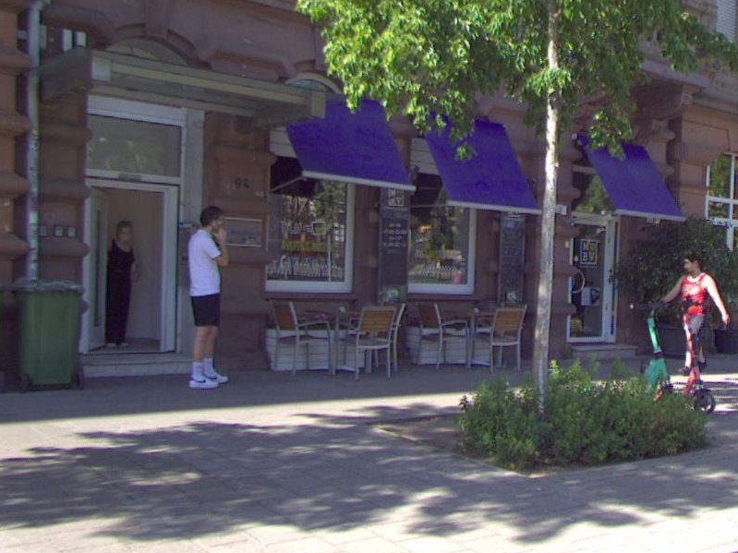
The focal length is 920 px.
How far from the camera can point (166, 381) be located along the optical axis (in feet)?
33.6

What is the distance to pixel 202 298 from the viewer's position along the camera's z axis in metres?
10.0

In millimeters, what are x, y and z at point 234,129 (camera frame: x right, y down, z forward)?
(-1602, -1718, 11581)

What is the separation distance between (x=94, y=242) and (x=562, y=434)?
23.0 feet

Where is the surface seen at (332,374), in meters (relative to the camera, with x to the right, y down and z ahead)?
(-0.42, 1.15, 11.29)

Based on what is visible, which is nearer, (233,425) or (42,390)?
(233,425)

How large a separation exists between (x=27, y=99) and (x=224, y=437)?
15.5ft

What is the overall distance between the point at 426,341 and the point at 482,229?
206 cm

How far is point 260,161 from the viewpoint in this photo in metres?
11.8

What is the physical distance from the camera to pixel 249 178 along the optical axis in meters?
11.7

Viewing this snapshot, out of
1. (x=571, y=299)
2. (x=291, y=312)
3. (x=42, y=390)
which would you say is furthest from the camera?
(x=571, y=299)

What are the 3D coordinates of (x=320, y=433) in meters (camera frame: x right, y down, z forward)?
(-0.38, 1.25, 7.69)

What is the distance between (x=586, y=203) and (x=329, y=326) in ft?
24.6

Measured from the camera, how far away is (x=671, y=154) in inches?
633

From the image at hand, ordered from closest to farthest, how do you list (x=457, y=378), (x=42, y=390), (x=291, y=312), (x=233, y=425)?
(x=233, y=425) < (x=42, y=390) < (x=457, y=378) < (x=291, y=312)

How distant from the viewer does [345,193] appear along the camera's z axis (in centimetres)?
1295

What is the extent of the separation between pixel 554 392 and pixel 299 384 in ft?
12.5

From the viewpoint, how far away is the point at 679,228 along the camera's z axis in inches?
590

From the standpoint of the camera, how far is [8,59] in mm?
9913

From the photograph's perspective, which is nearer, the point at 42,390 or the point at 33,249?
the point at 42,390

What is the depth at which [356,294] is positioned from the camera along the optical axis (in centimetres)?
1275

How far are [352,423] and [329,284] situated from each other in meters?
4.68

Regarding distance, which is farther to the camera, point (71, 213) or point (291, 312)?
point (291, 312)
